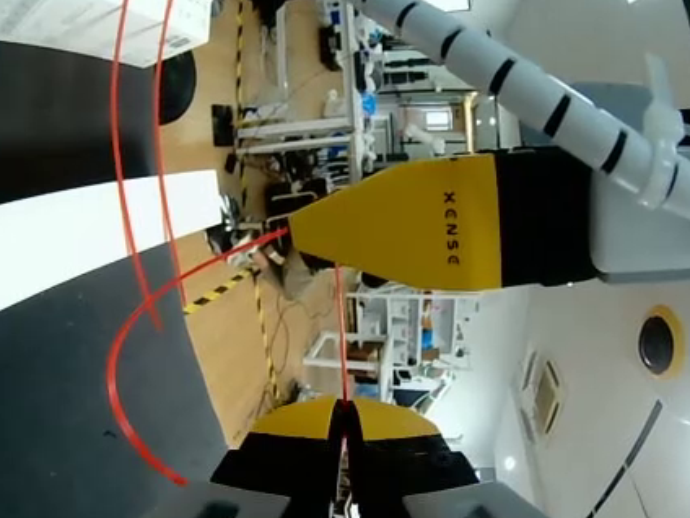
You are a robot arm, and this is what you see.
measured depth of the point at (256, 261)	70.4 in
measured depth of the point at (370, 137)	73.3 in
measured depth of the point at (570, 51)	93.7 in
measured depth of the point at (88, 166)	11.1 in
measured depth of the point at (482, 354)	178.7 in
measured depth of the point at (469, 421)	191.2 in
